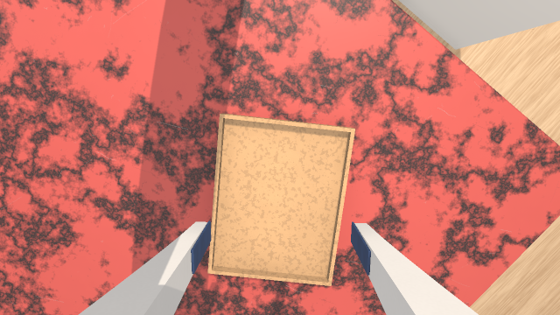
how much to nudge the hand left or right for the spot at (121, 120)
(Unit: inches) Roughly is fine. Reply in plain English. I need to move sideways to line up with the spot at (121, 120), and the move is 6 in left.
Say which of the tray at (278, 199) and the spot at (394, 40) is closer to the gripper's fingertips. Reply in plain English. Between the tray and the spot at (394, 40), the end effector is closest to the tray.
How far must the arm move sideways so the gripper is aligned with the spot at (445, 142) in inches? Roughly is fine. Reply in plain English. Measured sideways from the fingers, the position of the spot at (445, 142) is 7 in right.
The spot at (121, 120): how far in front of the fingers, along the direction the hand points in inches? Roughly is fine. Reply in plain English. To be level with the spot at (121, 120), the gripper must still advance 8 in.
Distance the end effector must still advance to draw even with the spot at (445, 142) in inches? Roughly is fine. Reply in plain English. The axial distance from the jaws to the spot at (445, 142) is 8 in.
